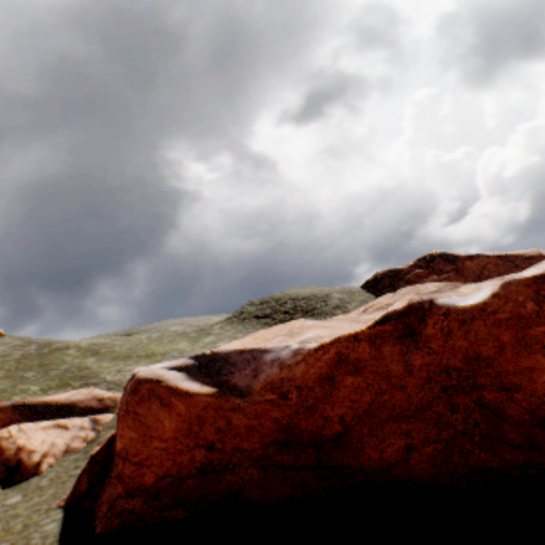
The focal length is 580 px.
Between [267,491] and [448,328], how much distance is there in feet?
30.9

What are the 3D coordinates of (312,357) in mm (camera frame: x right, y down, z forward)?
(1441, 2696, 19741)

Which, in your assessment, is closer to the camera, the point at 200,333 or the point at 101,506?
the point at 101,506

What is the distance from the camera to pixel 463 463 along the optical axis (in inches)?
795

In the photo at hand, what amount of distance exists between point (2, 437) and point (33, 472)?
2506 millimetres

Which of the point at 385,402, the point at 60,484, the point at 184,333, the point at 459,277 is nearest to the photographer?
the point at 385,402

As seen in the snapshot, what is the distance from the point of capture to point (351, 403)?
20133mm

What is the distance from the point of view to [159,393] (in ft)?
72.5

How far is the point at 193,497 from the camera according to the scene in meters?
23.2

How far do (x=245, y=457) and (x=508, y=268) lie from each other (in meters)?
48.9

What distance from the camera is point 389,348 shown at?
19307mm

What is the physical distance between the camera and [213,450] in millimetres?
22275

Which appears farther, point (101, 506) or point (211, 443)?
point (101, 506)

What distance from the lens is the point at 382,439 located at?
20.6 metres

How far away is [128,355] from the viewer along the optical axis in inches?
2318

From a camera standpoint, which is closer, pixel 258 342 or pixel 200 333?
pixel 258 342

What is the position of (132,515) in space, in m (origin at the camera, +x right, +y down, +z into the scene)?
(-4.86, 8.63, 23.67)

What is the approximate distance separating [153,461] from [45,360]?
41915mm

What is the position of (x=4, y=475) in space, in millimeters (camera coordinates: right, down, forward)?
(-12532, 9422, 31805)

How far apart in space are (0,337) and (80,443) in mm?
44867

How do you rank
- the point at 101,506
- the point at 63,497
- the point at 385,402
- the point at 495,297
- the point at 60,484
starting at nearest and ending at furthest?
the point at 495,297 < the point at 385,402 < the point at 101,506 < the point at 63,497 < the point at 60,484

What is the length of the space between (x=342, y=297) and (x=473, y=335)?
48096 millimetres

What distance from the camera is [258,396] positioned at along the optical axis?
823 inches
